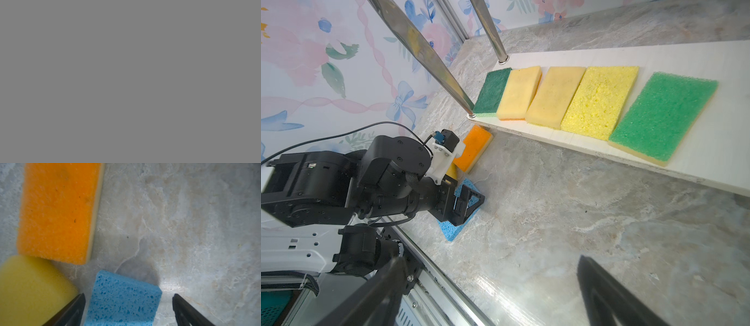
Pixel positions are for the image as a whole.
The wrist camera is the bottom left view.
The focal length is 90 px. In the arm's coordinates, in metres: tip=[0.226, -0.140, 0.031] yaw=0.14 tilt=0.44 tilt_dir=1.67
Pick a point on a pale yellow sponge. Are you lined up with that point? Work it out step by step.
Pale yellow sponge: at (28, 290)
Going straight down, the gripper lands at: (127, 295)
Error right in the image ≈ -0.095 m
Error up in the image ≈ 0.012 m
Image right, in the arm's axes = (cos(yaw), sin(yaw)) = (cos(0.14), sin(0.14)) = (0.990, 0.140)
Image up, in the arm's axes = (-sin(yaw), cos(yaw)) = (-0.140, 0.990)
Move = error right × image right + error up × image up = -0.095 × (0.990, 0.140) + 0.012 × (-0.140, 0.990) = (-0.096, -0.001) m
Goal = tip + move = (0.226, -0.140) + (-0.096, -0.001) = (0.130, -0.141) m
Length of the move = √((-0.096)² + (-0.001)²) = 0.096 m
Lined up (within 0.02 m)? 0.096 ≥ 0.02, so no
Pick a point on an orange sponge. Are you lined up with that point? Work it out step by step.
Orange sponge: at (56, 212)
Going straight down, the gripper lands at: (127, 295)
Error right in the image ≈ -0.070 m
Error up in the image ≈ 0.084 m
Image right, in the arm's axes = (cos(yaw), sin(yaw)) = (cos(0.14), sin(0.14)) = (0.990, 0.140)
Image up, in the arm's axes = (-sin(yaw), cos(yaw)) = (-0.140, 0.990)
Move = error right × image right + error up × image up = -0.070 × (0.990, 0.140) + 0.084 × (-0.140, 0.990) = (-0.081, 0.073) m
Goal = tip + move = (0.226, -0.140) + (-0.081, 0.073) = (0.145, -0.067) m
Length of the move = √((-0.081)² + 0.073²) = 0.109 m
Lined up (within 0.02 m)? 0.109 ≥ 0.02, so no
